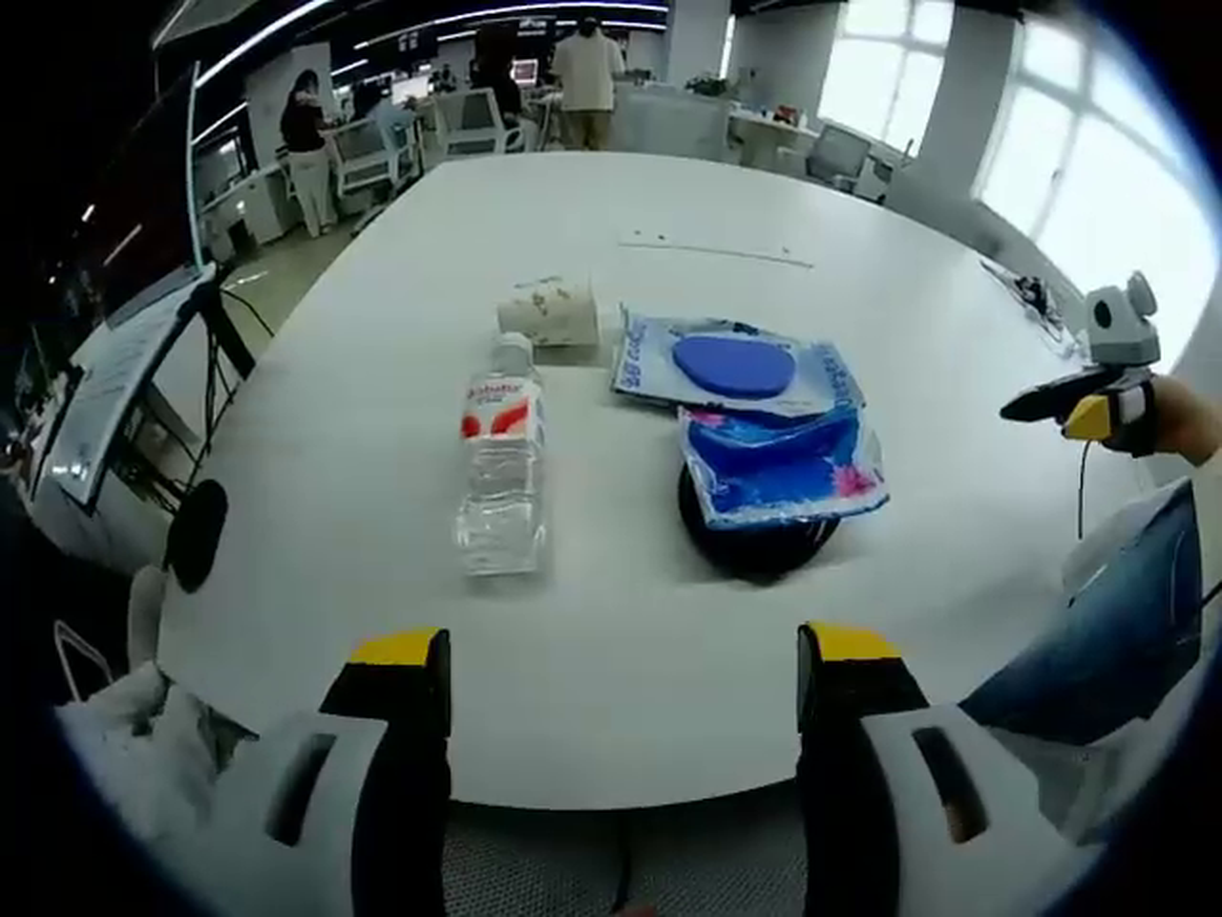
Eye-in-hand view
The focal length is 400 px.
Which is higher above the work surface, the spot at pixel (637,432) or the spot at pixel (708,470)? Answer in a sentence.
The one that's higher is the spot at pixel (708,470).
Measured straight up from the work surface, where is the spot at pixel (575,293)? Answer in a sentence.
Relative to the work surface, the height of the spot at pixel (575,293) is 6.1 cm.
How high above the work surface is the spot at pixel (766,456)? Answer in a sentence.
Relative to the work surface, the height of the spot at pixel (766,456) is 4.5 cm.
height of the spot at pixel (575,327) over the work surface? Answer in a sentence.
Relative to the work surface, the height of the spot at pixel (575,327) is 3.8 cm.
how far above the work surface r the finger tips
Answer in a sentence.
The fingertips are 10.7 cm off the work surface.
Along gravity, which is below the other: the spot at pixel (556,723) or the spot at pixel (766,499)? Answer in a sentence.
The one that's lower is the spot at pixel (556,723).
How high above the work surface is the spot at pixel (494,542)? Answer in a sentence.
Measured up from the work surface, the spot at pixel (494,542) is at 2.7 cm.
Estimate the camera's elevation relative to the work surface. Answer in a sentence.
The lens's height over the work surface is 23.7 cm.
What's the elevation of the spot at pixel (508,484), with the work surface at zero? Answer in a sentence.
Relative to the work surface, the height of the spot at pixel (508,484) is 4.6 cm.
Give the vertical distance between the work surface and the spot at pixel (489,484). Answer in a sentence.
Relative to the work surface, the height of the spot at pixel (489,484) is 4.6 cm.
